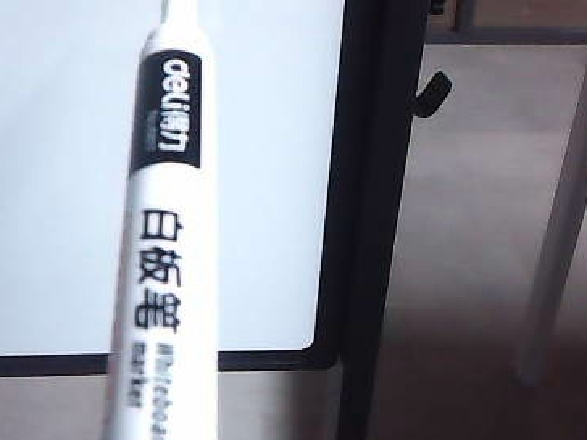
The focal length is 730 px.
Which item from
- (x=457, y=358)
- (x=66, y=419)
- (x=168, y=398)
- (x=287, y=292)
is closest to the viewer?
(x=168, y=398)

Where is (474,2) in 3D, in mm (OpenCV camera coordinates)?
(734, -887, 3045)

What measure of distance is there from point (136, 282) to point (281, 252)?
0.332 metres

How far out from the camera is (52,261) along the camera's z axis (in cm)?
41.2

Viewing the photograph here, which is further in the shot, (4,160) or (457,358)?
(457,358)

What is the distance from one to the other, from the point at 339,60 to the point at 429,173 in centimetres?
184.3

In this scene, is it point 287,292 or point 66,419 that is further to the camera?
point 66,419

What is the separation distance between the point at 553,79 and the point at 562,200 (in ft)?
5.924

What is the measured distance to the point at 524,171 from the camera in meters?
2.217

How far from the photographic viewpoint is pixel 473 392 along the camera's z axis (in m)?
1.442

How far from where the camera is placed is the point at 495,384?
1.461 meters

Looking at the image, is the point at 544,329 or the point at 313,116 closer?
the point at 313,116

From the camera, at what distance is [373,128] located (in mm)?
379

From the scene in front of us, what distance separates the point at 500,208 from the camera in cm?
202.7

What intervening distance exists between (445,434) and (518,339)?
0.326m

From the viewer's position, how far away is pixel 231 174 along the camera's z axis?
39.8 centimetres

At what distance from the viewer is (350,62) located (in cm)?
37.0

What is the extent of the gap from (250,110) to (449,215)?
1670 millimetres

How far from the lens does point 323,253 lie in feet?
1.416

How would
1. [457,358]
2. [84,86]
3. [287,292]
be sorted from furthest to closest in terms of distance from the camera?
[457,358], [287,292], [84,86]

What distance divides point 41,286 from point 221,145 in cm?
13.7

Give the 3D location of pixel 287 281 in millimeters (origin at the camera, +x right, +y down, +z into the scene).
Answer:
(-3, 37, 441)

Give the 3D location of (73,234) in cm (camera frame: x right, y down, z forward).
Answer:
(-12.4, 0.8, 40.4)
